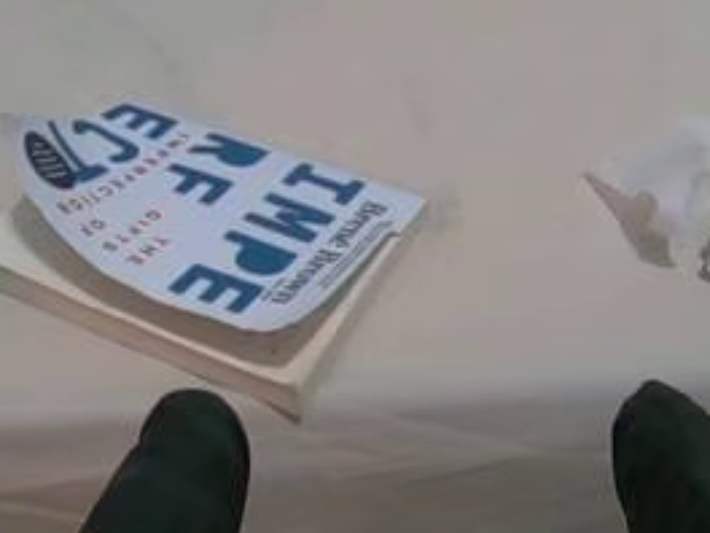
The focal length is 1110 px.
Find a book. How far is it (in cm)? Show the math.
Location: (219, 251)
Edges: (14, 163), (361, 309)
Size in the image = sqrt((361 - 14)^2 + (309 - 163)^2) = 376 px
Actual size: about 18.5 cm
Distance from the camera = focal length * actual size / size in the image = 1110 * 18.5 / 376 = 54.6 cm
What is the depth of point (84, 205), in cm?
54.3
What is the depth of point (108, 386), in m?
0.526
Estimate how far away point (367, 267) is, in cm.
55.4
